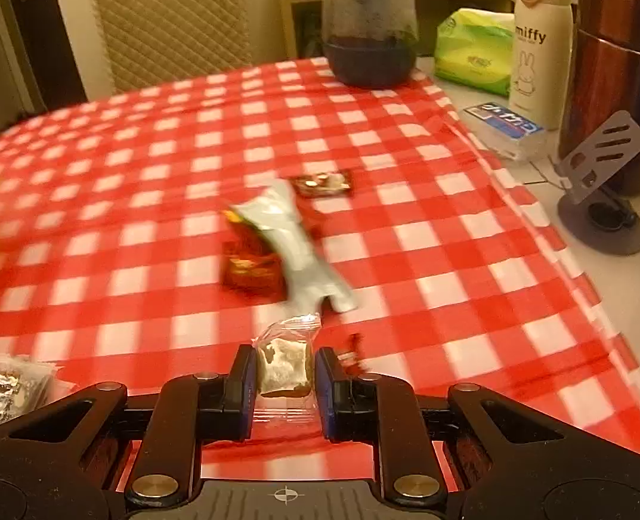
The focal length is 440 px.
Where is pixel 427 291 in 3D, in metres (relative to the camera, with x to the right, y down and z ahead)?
(0.072, 0.021, 0.295)

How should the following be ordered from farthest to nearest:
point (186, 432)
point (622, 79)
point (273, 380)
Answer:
point (622, 79), point (273, 380), point (186, 432)

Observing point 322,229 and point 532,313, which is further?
point 322,229

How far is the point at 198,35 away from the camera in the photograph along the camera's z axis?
3.631 feet

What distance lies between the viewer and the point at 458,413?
83 mm

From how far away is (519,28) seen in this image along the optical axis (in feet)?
1.313

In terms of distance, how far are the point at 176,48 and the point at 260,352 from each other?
1.225 m

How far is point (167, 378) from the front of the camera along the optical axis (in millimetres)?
256

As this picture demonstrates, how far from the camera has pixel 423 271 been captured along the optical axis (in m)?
0.307

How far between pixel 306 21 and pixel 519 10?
30.56 inches

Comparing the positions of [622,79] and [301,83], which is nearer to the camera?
[622,79]

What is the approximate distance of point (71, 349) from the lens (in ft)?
0.898

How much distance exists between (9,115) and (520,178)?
3318 millimetres

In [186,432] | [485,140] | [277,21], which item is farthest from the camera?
[277,21]

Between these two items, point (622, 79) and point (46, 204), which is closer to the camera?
point (622, 79)

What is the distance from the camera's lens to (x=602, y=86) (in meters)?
0.322

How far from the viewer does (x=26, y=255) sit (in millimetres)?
356

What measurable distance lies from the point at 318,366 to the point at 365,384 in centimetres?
2.6

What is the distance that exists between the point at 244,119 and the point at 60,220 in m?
0.245

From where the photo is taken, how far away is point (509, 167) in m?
0.397

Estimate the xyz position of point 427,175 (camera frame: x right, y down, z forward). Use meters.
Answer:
(0.098, -0.075, 0.390)

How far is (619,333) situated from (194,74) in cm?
122.6

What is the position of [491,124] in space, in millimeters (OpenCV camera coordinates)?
(173, -133, 408)
